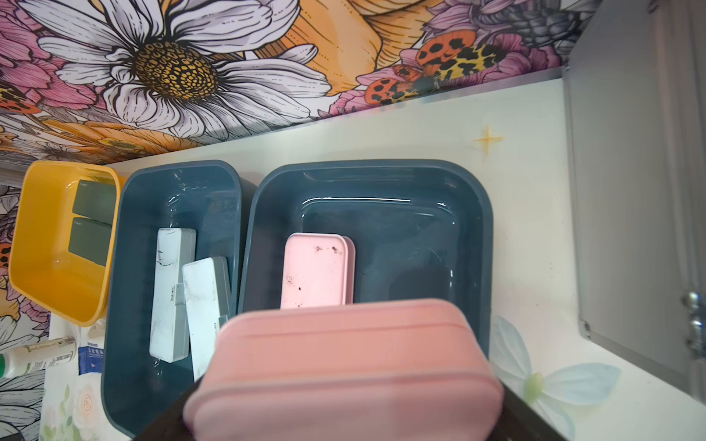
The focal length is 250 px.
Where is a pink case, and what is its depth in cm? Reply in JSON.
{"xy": [320, 256], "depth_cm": 30.2}
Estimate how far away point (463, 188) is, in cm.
23.0
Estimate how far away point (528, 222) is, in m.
0.250
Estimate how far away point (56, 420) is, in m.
0.550
